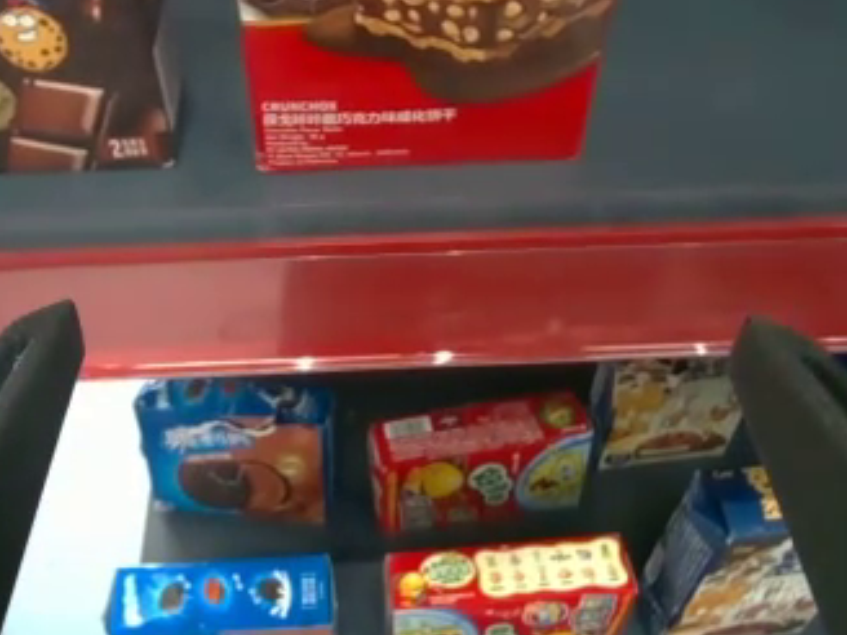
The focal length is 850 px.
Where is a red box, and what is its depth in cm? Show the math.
Location: (479, 463)
Edge pixels: (373, 478), (590, 446)
Span in the image = sqrt((590 - 373)**2 + (478 - 446)**2) = 219 px
Actual span ~ 15.2 cm
Depth = focal length * actual span / span in the image = 850 * 15.2 / 219 = 59.0 cm
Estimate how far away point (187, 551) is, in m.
0.62
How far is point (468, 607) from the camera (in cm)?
50.6
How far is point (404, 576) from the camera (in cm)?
51.2
